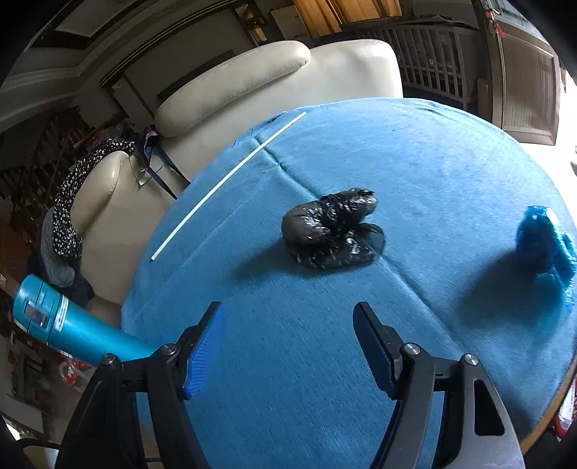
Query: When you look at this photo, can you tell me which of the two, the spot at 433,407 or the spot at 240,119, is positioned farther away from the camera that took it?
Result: The spot at 240,119.
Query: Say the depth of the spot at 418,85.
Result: 134.8cm.
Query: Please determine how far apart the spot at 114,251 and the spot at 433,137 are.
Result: 103.9cm.
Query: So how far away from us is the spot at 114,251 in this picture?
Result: 67.3cm.
